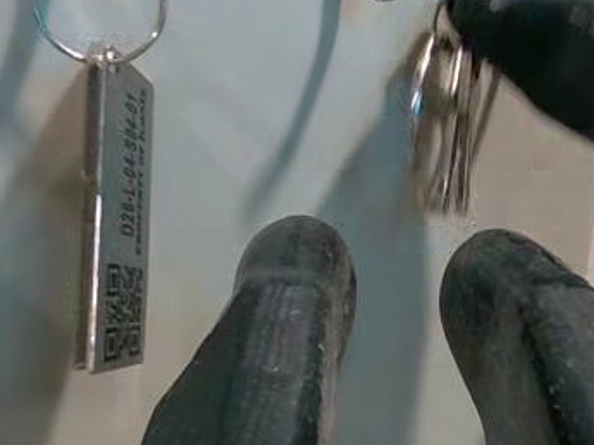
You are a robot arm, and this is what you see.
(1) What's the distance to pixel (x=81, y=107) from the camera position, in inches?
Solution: ~4.7 inches
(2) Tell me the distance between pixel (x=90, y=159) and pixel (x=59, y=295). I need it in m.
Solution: ~0.031 metres
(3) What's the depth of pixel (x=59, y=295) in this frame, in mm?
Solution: ~126 millimetres
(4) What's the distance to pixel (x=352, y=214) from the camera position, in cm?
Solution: ~16.7 centimetres
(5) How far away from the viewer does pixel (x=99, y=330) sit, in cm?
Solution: ~10.6 centimetres
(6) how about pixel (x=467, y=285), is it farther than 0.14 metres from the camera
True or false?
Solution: false
